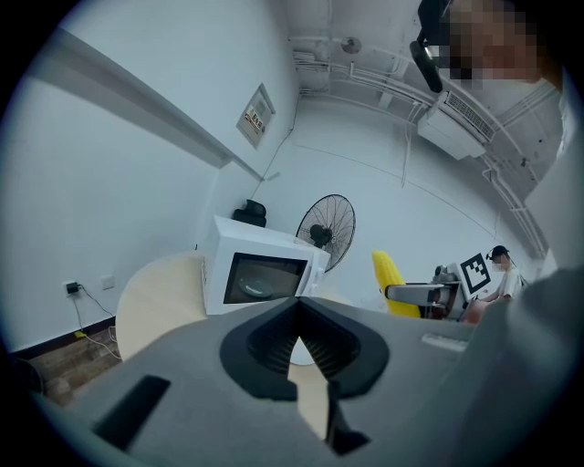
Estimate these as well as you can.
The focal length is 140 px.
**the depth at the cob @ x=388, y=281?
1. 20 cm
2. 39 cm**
1

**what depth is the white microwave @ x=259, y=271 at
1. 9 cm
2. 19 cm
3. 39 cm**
3

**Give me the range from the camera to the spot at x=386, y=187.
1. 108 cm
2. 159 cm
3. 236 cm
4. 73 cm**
2

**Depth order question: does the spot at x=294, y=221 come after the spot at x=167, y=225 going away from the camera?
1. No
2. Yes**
2

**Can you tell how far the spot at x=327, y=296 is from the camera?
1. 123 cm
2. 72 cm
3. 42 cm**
2

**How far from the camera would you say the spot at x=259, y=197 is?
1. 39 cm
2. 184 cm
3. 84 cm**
2

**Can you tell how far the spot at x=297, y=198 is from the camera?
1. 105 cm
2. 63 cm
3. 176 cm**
3

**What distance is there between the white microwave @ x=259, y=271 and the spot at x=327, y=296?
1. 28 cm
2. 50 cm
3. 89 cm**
2

